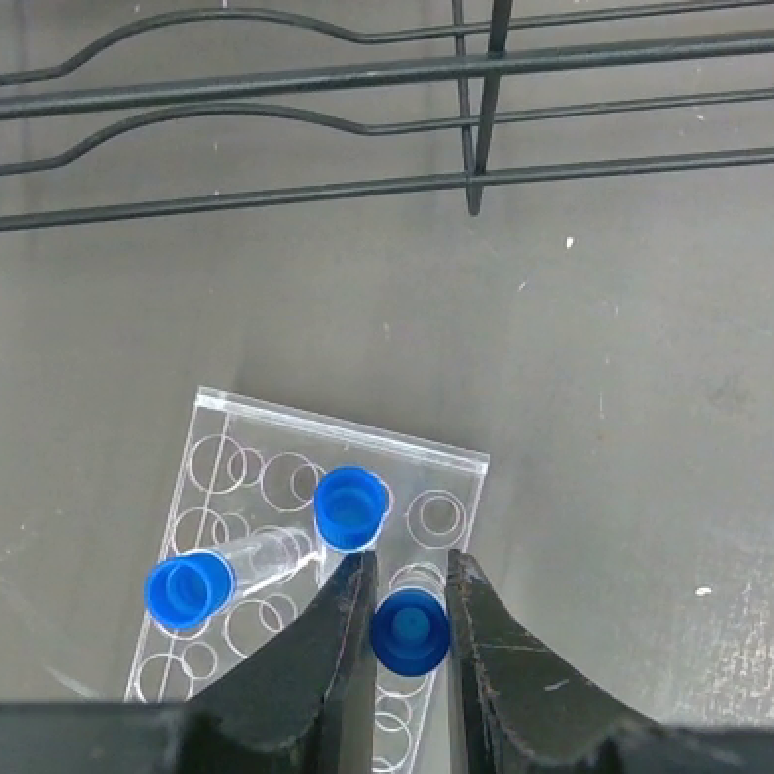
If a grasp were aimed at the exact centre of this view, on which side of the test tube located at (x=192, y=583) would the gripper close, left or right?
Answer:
right
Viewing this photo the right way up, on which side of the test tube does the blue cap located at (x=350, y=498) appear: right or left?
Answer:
right
